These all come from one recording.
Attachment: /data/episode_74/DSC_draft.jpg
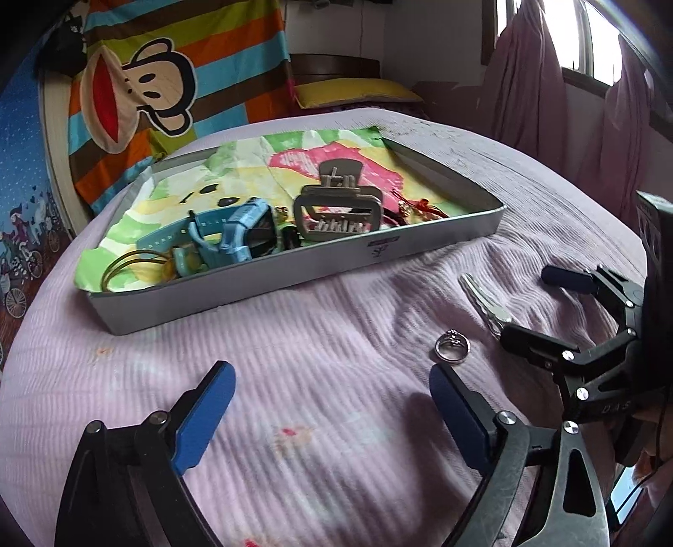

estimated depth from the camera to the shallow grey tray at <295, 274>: 15 cm
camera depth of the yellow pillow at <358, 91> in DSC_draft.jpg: 98 cm
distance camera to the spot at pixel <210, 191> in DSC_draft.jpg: 24 cm
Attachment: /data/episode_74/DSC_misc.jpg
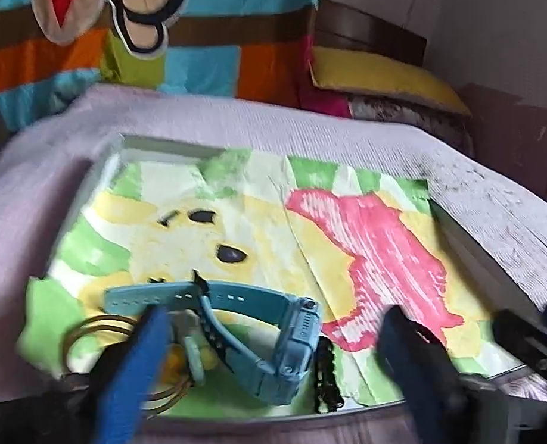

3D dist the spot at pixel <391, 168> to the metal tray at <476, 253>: 20 cm
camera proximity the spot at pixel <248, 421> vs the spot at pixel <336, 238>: the spot at pixel <248, 421>
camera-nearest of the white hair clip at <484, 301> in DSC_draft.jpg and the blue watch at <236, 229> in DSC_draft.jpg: the blue watch
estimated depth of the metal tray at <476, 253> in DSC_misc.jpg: 33 cm
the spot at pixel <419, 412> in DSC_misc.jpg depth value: 8 cm
